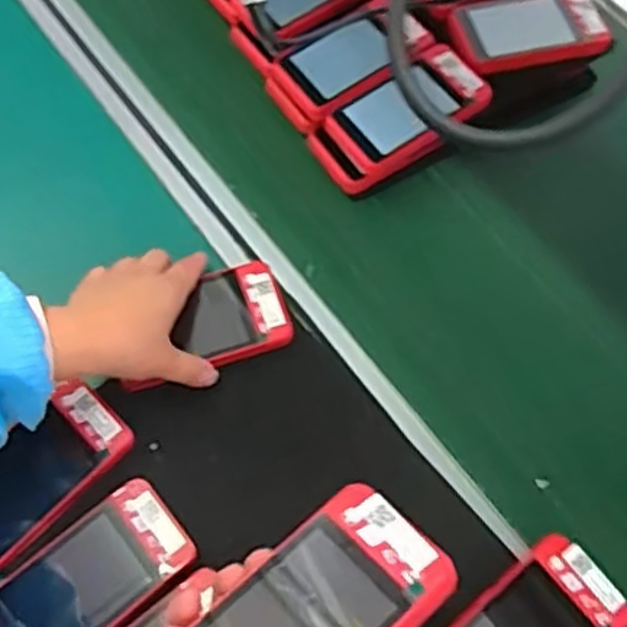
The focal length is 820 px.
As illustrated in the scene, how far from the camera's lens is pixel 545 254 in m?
0.667

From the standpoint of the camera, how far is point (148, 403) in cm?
55.2

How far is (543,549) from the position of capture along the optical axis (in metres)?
0.521

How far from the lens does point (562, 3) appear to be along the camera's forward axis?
26.37 inches

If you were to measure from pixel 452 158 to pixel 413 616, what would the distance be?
40.6 centimetres

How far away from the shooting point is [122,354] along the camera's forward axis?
476mm

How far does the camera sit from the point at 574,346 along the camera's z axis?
65.2 cm

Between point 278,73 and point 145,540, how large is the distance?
0.365m

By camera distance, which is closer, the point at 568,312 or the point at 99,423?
the point at 99,423

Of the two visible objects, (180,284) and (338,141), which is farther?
(338,141)

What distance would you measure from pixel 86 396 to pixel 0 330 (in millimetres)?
141

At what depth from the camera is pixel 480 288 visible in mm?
669

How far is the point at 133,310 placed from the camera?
48.5cm

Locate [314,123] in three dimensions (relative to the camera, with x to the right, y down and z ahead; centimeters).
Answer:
(0.1, -14.9, 63.5)

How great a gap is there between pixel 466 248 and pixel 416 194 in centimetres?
5.9

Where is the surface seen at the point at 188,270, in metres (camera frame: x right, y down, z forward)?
(-0.086, -0.030, 0.558)

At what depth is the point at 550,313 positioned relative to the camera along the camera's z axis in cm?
66.1

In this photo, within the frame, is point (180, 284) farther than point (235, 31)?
No

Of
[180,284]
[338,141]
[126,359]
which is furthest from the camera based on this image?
[338,141]

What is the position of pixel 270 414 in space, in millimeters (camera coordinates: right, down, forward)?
(-30, 68, 556)

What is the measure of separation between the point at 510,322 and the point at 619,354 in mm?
81

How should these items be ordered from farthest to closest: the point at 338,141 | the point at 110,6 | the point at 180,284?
the point at 110,6, the point at 338,141, the point at 180,284

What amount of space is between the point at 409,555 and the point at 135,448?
9.15 inches
